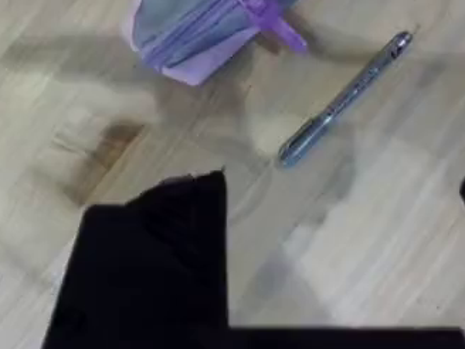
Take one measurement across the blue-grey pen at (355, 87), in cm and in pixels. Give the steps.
Actual size ≈ 14.3 cm
Endpoints: (279, 163), (410, 33)
Size in the image = sqrt((410 - 279)^2 + (163 - 33)^2) = 185 px
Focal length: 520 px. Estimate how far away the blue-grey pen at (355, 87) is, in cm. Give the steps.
Depth = focal length * actual size / size in the image = 520 * 14.3 / 185 = 40.2 cm
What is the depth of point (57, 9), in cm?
36.1
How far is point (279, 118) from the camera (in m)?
0.395
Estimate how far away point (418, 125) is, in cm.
41.6
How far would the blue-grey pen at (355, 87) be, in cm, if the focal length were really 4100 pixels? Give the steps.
Depth = focal length * actual size / size in the image = 4100 * 14.3 / 185 = 316.9 cm
